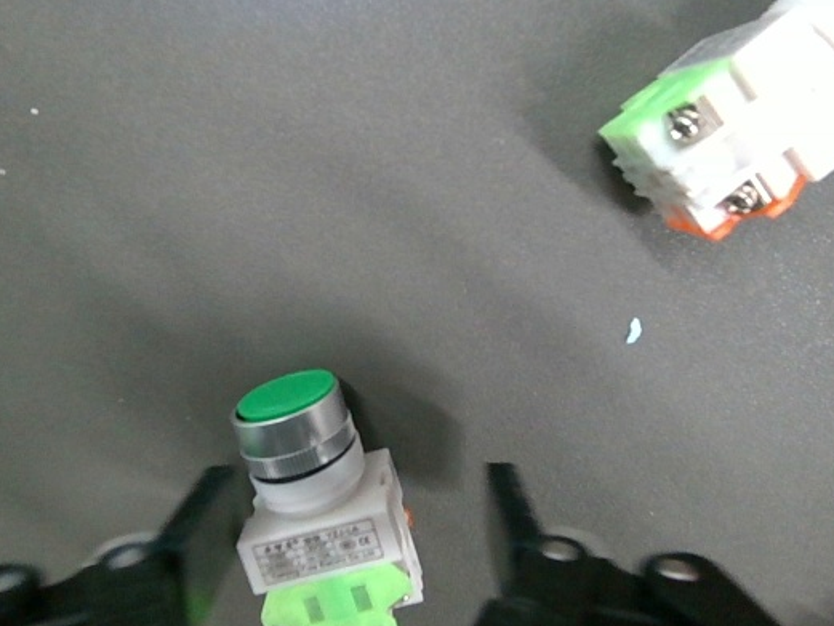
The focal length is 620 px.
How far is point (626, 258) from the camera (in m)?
0.157
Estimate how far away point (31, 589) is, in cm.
10.4
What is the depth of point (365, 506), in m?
0.142
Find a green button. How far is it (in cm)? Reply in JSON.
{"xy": [280, 397], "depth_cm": 14.6}
